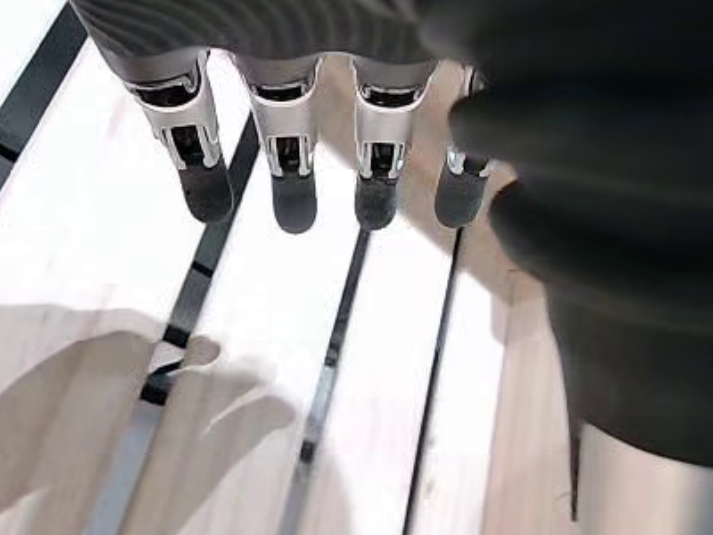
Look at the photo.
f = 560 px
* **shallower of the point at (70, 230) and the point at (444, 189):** The point at (444, 189)
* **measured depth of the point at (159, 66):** 106 millimeters
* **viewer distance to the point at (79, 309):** 223 millimeters
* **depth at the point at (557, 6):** 57 millimeters
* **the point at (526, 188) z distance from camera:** 72 millimeters
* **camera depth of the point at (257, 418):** 267 millimeters
